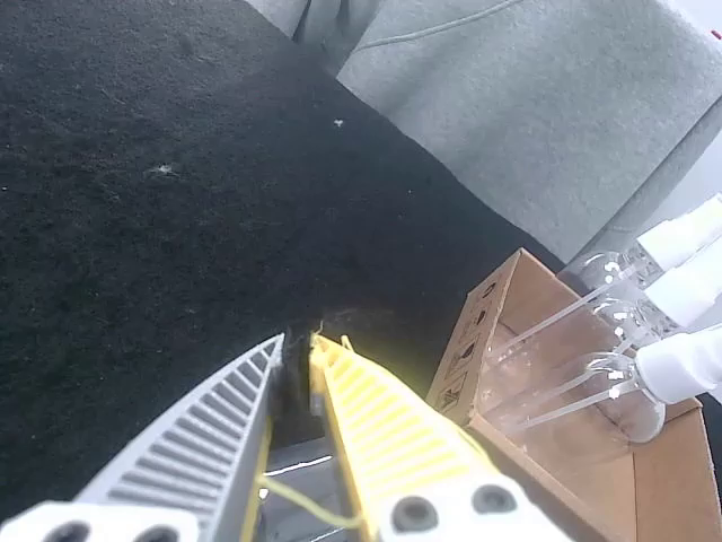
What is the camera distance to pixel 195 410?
10.2 cm

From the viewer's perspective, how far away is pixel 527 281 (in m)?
0.33

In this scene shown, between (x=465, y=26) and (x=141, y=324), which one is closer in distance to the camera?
(x=141, y=324)

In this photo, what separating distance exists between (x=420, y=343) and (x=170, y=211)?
15.5 centimetres

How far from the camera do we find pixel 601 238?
0.56 meters

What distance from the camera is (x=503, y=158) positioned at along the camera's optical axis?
0.54 metres

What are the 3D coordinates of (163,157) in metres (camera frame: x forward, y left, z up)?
(0.277, 0.099, 0.058)

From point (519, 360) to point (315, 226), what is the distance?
15.6 cm

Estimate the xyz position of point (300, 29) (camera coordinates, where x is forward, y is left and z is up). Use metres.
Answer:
(0.540, 0.049, 0.246)

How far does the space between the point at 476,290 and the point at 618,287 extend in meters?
0.09

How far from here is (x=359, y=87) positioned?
0.55m

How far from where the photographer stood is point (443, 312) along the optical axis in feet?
1.07

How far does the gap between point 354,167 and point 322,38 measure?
23.9cm

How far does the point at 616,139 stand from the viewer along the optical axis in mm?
501

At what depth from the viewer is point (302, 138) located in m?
0.36

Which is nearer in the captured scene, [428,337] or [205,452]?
[205,452]

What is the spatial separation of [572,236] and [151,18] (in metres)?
0.44

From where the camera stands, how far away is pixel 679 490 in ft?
0.98

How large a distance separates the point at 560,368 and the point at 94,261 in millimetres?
289

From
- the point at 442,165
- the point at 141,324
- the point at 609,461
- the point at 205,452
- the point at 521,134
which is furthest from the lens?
the point at 521,134

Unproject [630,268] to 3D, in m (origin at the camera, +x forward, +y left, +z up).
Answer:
(0.271, -0.149, -0.002)

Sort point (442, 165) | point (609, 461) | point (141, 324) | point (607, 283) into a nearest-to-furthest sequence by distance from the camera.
1. point (141, 324)
2. point (607, 283)
3. point (609, 461)
4. point (442, 165)

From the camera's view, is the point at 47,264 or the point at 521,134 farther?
the point at 521,134
